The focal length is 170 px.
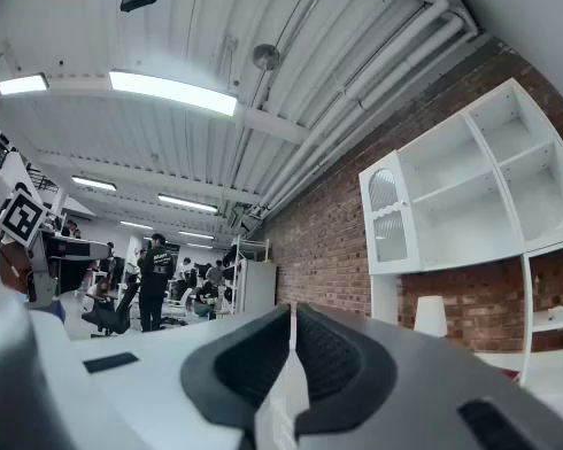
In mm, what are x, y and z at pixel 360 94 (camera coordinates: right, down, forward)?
(636, -1078, 1136)

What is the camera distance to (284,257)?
9.266 ft

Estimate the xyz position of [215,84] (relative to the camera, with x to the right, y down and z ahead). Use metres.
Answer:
(-0.674, -1.377, 1.377)

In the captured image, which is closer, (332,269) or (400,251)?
(400,251)

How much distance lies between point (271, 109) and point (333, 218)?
1388 mm

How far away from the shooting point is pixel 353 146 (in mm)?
1642

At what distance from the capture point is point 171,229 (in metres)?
5.18

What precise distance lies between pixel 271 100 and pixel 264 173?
140.3 cm

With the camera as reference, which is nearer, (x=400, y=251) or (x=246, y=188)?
(x=400, y=251)

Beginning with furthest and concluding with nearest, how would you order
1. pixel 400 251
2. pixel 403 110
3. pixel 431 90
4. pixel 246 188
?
1. pixel 246 188
2. pixel 403 110
3. pixel 431 90
4. pixel 400 251

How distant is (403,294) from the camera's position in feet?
3.07

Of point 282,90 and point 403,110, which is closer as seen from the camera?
point 403,110

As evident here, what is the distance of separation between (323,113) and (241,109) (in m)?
0.88

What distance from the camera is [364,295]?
4.050ft

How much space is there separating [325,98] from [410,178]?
1.29 meters

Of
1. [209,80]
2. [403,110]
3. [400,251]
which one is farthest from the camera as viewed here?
[209,80]

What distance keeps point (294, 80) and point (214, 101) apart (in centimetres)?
76.6

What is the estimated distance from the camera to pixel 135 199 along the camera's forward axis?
415.3 cm

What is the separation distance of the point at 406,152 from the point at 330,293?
1.40 metres

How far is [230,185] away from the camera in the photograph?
3.34 meters

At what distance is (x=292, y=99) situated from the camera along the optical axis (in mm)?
1564

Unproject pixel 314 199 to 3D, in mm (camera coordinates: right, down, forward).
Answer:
(430, -340, 2235)

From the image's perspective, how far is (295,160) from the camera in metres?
1.90
